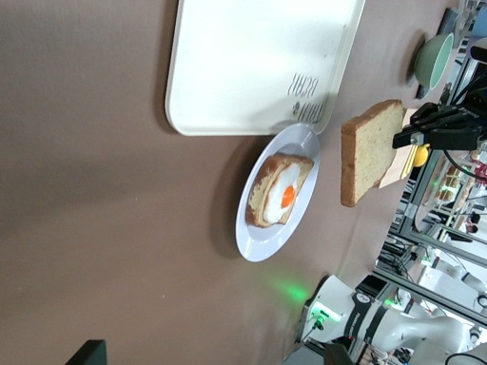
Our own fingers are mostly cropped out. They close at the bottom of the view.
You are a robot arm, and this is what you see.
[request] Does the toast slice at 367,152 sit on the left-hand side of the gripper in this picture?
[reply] no
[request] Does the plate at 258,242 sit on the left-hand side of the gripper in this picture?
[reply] no
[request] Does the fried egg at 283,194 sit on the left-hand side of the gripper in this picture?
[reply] no
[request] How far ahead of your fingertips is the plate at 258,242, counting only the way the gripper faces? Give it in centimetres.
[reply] About 40.3 centimetres.
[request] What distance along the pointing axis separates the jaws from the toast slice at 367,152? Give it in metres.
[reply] The toast slice at 367,152 is 0.381 metres ahead.
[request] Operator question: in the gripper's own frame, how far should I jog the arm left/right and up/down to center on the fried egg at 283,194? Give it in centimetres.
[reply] Move 7.2 centimetres right and 7.1 centimetres up.
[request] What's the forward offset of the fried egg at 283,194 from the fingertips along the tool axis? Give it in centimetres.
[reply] I'd say 35.8 centimetres.
